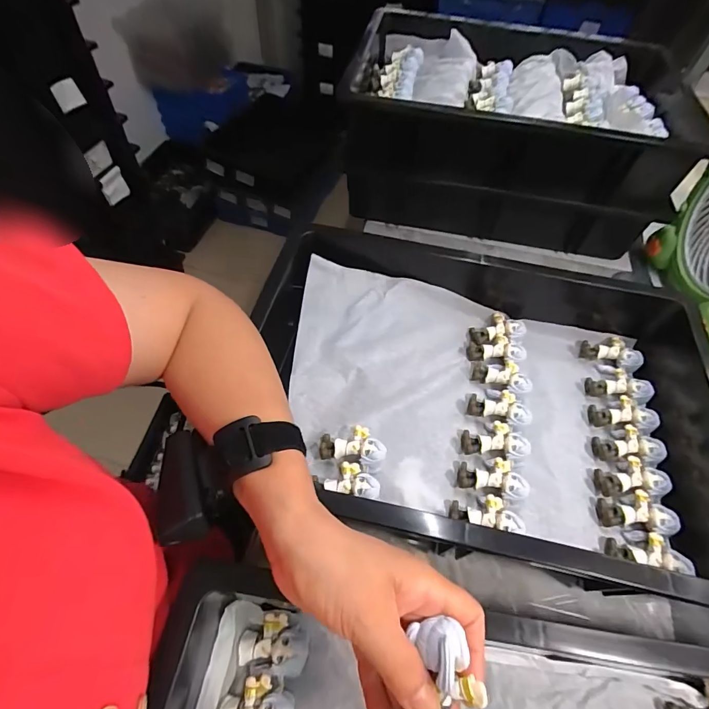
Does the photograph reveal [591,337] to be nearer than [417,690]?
No

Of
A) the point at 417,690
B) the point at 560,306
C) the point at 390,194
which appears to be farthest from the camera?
the point at 390,194

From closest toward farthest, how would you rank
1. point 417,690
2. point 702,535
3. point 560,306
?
1. point 417,690
2. point 702,535
3. point 560,306

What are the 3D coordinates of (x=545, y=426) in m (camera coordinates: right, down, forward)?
(0.201, 0.076, 0.412)

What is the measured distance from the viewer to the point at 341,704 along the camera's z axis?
285 millimetres

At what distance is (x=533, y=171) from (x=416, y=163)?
0.487 feet

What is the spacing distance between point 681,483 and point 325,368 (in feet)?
1.152

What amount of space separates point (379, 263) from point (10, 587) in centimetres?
41.6

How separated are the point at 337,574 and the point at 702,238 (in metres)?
0.600

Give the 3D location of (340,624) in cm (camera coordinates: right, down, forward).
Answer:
(-0.7, 12.8, 18.4)

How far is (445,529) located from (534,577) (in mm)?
139

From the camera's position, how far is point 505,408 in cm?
40.4

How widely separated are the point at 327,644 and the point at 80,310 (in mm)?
295

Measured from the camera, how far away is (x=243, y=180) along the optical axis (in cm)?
263.0

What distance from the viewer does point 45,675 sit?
0.162m

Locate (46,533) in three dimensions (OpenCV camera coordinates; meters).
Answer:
(-0.138, 0.080, 0.176)

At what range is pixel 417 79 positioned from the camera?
0.692m

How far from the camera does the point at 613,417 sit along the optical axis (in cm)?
40.7

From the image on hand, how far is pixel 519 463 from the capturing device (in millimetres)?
386

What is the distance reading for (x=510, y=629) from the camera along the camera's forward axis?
320 mm

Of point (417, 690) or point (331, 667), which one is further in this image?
point (331, 667)

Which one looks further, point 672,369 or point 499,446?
point 672,369

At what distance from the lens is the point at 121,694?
0.182 meters
